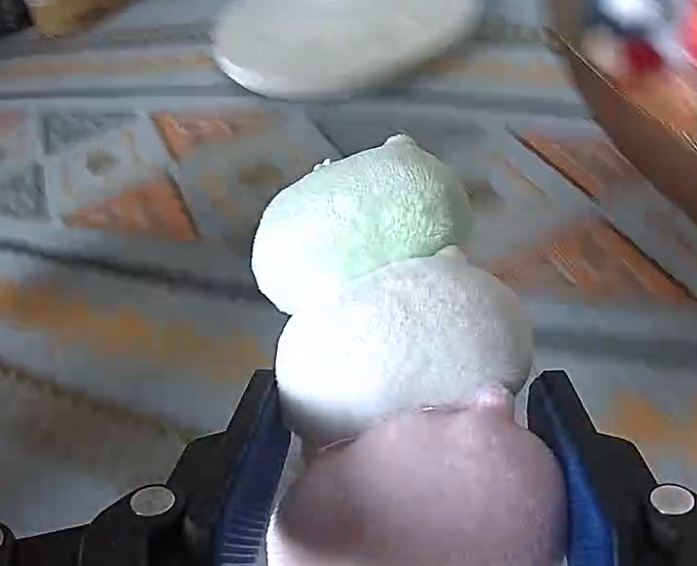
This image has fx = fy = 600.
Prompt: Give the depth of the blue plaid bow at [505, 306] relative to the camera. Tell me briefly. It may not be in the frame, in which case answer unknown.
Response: unknown

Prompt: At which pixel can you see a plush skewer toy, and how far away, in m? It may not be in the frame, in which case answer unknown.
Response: [397, 378], 0.107 m

